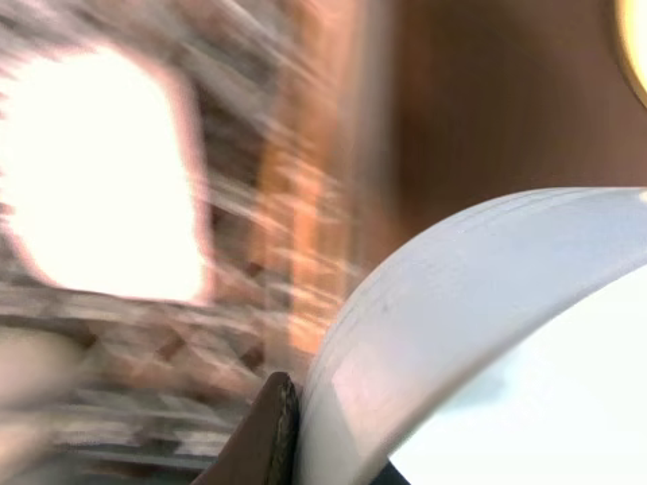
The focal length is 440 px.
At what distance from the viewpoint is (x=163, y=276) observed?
0.822 feet

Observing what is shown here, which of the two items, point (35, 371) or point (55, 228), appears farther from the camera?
point (55, 228)

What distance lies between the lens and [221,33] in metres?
0.28

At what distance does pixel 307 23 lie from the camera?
27.6cm

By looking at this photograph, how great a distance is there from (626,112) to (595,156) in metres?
0.03

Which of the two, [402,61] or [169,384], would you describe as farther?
[402,61]

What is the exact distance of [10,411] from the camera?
223mm

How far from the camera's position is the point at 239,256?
0.27 meters

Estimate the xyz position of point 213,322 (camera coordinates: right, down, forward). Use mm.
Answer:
(-65, 47, 254)

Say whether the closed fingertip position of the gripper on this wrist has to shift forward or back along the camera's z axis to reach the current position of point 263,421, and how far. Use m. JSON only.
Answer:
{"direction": "back", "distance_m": 0.024}

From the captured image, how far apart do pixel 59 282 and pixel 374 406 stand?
257mm

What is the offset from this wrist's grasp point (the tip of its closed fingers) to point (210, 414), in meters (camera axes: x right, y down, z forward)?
(-0.058, 0.064, 0.150)

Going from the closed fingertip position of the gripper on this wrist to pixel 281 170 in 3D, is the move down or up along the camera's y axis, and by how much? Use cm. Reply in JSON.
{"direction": "up", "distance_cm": 7.9}

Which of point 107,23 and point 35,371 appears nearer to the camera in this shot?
point 35,371

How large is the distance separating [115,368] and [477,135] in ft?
0.83

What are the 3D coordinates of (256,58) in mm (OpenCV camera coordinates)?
(-43, -117, 277)

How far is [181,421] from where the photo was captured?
0.798 feet

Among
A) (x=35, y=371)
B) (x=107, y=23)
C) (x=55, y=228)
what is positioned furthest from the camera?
(x=107, y=23)

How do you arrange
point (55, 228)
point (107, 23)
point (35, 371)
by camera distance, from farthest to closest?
point (107, 23) > point (55, 228) > point (35, 371)

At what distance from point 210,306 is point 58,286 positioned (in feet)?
0.32

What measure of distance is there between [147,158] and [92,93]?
0.204ft

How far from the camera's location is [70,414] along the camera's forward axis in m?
0.24

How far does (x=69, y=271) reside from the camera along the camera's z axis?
0.26 m

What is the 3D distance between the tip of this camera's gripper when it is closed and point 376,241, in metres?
0.17

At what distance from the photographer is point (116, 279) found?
25.5 cm

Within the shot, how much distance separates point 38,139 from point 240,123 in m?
0.14

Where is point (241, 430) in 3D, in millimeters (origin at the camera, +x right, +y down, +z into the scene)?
(-13, 29, 68)
